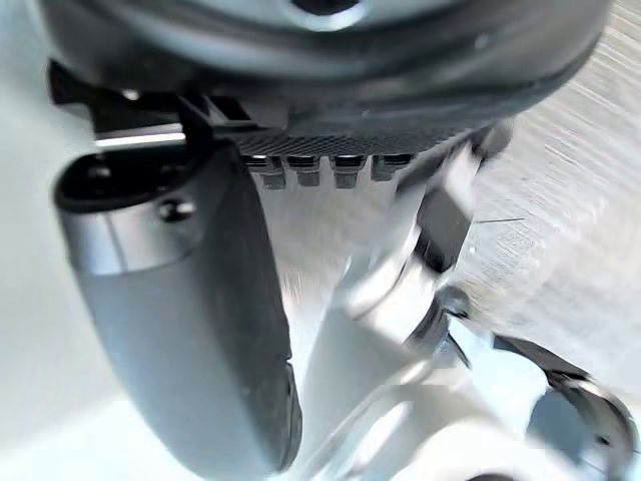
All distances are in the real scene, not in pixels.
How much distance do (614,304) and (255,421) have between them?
72.5 centimetres

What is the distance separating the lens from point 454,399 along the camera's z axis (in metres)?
0.119

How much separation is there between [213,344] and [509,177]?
633 mm

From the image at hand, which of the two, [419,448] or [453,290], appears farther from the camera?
[453,290]

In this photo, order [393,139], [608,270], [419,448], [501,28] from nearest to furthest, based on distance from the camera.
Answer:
[501,28]
[393,139]
[419,448]
[608,270]

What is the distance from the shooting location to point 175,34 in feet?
0.131

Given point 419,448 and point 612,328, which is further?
point 612,328

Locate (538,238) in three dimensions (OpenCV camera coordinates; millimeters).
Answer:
(393, -12, 556)

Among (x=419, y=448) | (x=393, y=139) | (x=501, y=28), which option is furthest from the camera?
(x=419, y=448)

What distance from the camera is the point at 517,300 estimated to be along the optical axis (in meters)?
0.570

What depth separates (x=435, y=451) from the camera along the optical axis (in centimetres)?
10.4

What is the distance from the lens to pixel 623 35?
50.5 cm

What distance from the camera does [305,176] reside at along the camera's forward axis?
127 mm

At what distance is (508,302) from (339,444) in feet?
1.857

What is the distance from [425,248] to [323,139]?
0.090m

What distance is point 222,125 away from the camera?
6.1 cm

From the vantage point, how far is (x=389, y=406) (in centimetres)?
12.0

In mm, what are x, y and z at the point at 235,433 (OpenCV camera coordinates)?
(-19, 39, 64)

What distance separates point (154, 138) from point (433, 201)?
0.418 ft

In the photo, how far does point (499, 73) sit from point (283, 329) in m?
0.067

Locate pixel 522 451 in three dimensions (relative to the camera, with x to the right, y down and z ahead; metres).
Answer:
(0.075, 0.078, 0.113)

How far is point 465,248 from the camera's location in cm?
57.7

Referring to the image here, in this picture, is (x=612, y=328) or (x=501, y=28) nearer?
(x=501, y=28)
